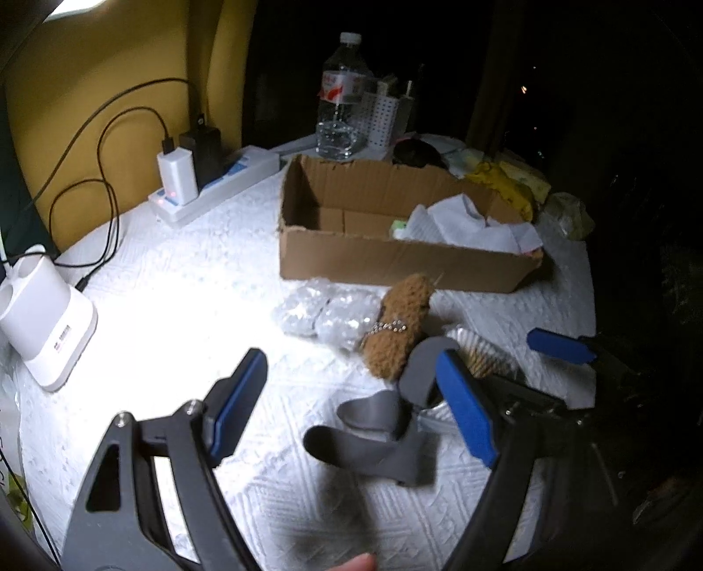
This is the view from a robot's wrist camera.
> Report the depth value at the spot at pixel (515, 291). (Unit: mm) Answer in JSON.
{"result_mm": 287}
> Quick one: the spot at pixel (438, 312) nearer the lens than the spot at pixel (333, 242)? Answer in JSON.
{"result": false}
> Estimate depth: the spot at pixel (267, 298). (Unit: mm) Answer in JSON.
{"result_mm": 224}
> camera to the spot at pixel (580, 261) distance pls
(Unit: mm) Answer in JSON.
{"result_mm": 380}
